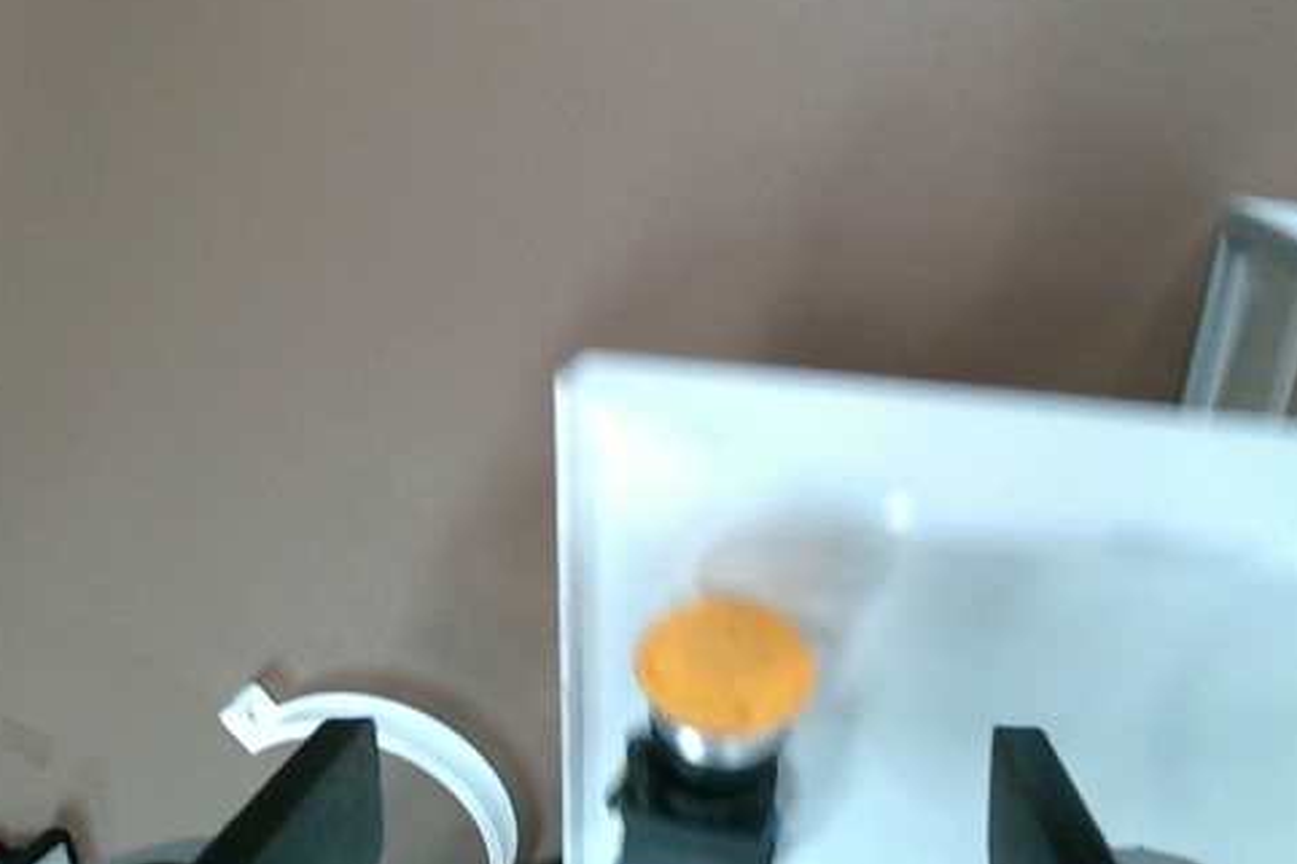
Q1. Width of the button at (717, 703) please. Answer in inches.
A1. 1.5 inches

